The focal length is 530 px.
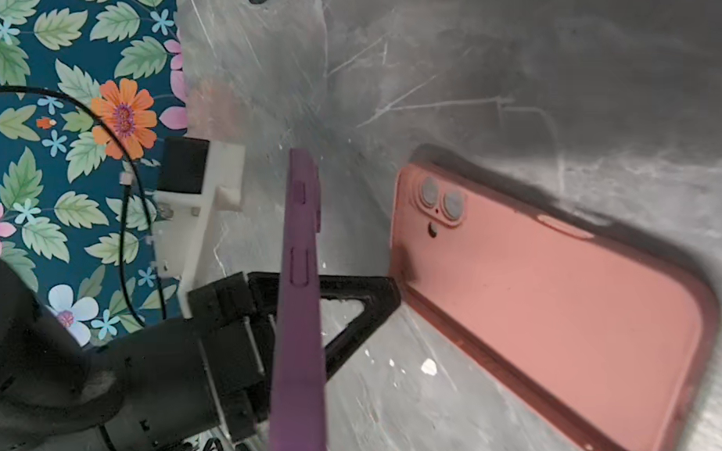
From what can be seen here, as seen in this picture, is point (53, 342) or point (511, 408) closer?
point (53, 342)

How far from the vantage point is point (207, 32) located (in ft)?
1.84

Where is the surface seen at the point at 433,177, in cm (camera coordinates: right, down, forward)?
(3.5, -2.3, 27.3)

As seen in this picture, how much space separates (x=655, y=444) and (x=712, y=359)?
3.6 cm

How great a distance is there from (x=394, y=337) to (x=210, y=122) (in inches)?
14.77

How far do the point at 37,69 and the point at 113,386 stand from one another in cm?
59.5

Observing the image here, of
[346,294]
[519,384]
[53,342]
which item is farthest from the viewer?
[346,294]

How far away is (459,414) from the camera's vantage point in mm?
280

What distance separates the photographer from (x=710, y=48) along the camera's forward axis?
0.17 m

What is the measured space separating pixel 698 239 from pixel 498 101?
0.09 meters

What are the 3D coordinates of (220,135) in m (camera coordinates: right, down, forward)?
(-0.156, -0.094, 0.562)

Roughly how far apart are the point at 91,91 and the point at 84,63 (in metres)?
0.04

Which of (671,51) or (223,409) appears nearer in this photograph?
(671,51)

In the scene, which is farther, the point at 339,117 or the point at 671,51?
the point at 339,117

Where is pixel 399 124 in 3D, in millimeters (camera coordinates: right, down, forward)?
(19, -52, 295)

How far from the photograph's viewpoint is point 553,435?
0.761 feet

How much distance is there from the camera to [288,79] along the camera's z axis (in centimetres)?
40.4

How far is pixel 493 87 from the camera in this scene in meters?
0.24

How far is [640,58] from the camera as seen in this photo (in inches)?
7.31

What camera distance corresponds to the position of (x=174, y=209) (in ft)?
0.89

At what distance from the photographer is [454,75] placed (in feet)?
0.84

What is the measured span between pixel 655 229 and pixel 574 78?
0.189 feet

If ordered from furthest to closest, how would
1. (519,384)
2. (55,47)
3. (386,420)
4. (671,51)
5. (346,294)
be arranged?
(55,47) > (386,420) > (346,294) > (519,384) > (671,51)
